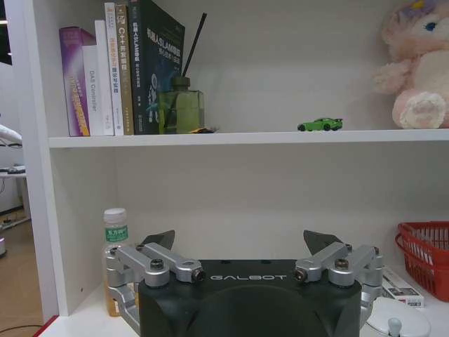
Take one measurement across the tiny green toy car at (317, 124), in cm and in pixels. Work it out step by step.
Real span ~ 7.9 cm
Endpoints: (298, 125), (342, 124)
Span in pixels = sqrt((342 - 298)**2 + (125 - 124)**2) = 44 px
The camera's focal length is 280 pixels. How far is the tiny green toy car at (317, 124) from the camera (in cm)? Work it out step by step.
Distance from the camera = focal length * real span / span in pixels = 280 * 7.9 / 44 = 50.3 cm
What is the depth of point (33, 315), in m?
1.704
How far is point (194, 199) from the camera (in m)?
0.723
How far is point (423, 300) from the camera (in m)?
0.530
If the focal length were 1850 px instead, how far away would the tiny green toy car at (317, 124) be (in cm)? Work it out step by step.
Distance from the camera = focal length * real span / span in pixels = 1850 * 7.9 / 44 = 332.2 cm
